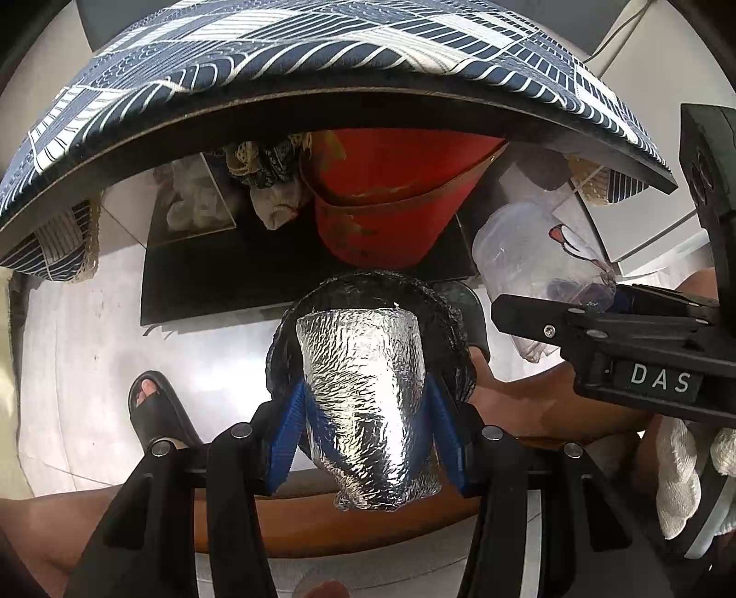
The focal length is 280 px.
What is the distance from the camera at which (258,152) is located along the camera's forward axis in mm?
321

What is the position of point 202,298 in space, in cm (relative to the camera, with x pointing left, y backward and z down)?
(27.4, -40.9, -1.5)

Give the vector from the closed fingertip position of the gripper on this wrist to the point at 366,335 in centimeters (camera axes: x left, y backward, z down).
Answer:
(0.1, 3.1, -2.5)

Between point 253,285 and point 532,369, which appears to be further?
point 532,369

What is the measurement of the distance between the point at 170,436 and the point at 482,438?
490mm

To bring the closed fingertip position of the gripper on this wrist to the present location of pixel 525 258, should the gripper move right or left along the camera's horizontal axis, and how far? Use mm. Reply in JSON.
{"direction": "right", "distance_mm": 77}

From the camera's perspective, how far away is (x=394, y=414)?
9.1cm

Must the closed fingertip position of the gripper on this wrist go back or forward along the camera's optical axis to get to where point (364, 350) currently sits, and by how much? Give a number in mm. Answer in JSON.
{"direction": "back", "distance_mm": 33}

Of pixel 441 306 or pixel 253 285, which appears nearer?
pixel 441 306

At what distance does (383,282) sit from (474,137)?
21.2 centimetres

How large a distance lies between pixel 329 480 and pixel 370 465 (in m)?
0.405

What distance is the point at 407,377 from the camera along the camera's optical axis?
0.098 meters

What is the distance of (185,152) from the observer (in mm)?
103

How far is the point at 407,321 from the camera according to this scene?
10.9cm

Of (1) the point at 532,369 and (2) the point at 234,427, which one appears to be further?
(1) the point at 532,369

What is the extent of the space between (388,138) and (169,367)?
1.666 feet

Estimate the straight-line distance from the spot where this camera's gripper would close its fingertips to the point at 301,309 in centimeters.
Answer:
21.3

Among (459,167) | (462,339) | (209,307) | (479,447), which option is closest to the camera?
(479,447)

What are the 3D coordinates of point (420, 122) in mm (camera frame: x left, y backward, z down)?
(-26, -121, -94)

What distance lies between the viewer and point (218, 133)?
100 millimetres

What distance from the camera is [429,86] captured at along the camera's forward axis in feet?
0.335

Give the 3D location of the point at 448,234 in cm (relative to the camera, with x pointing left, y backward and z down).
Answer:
(-14.5, -49.2, -13.2)

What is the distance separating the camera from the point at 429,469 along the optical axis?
0.091 m

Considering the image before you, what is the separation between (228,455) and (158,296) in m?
0.471

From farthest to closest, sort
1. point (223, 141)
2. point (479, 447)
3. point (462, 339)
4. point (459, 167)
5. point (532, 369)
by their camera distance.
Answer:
point (532, 369) > point (462, 339) > point (459, 167) > point (223, 141) > point (479, 447)

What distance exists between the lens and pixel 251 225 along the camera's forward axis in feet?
1.463

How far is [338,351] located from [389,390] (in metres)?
0.022
